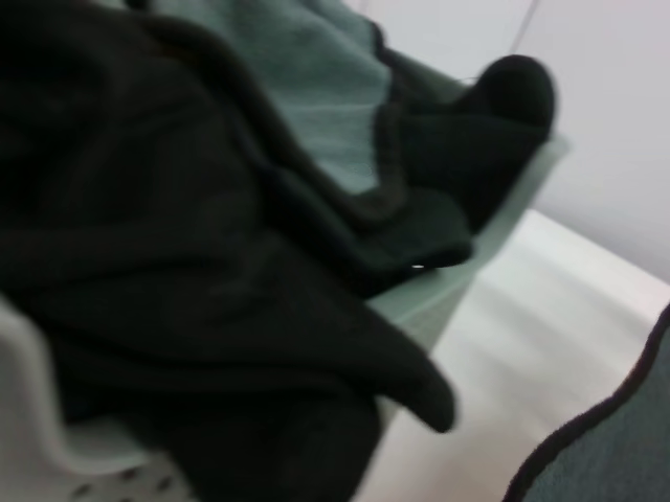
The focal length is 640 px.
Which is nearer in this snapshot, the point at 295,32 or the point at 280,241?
the point at 280,241

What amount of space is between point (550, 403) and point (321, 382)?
1.411 feet

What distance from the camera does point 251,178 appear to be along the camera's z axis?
110mm

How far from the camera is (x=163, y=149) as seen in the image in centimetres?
9.8

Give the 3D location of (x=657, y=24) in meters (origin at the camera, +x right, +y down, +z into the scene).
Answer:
(0.388, -0.271, 0.757)

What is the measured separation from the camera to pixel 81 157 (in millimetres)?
87

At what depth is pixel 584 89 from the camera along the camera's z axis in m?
0.806

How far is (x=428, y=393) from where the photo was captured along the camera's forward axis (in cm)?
11.3

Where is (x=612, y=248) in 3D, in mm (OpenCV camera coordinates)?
(376, -8, 850)

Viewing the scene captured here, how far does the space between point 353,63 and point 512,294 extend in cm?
39.5

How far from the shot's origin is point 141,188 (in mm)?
91

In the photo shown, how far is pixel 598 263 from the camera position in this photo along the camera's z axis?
0.771m

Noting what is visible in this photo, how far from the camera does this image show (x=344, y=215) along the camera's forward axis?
0.456 ft

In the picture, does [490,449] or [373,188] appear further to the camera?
[490,449]

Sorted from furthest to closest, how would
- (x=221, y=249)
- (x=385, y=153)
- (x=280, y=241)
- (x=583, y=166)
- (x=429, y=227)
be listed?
(x=583, y=166), (x=385, y=153), (x=429, y=227), (x=280, y=241), (x=221, y=249)

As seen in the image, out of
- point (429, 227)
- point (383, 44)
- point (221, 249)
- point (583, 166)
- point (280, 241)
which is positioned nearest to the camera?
point (221, 249)

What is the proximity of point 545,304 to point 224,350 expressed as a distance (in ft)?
1.917

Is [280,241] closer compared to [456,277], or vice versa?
[280,241]

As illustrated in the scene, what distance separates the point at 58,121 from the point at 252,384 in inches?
1.64

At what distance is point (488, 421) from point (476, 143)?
0.856ft

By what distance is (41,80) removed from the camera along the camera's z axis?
7.8 centimetres

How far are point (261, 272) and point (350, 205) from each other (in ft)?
0.181

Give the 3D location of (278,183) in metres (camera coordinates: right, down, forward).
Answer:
(-0.009, -0.012, 0.112)
